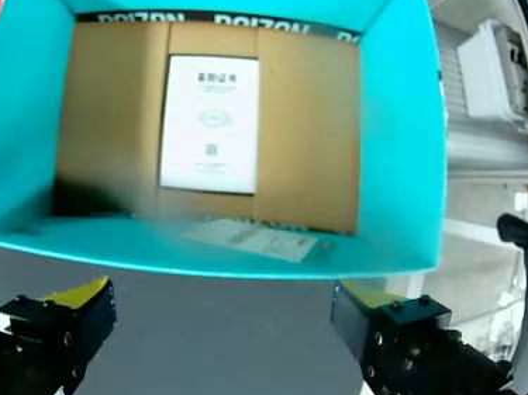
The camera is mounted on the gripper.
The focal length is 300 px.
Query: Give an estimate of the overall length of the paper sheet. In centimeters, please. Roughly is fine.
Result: 16 cm
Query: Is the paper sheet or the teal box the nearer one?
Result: the teal box
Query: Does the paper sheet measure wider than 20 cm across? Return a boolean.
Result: false
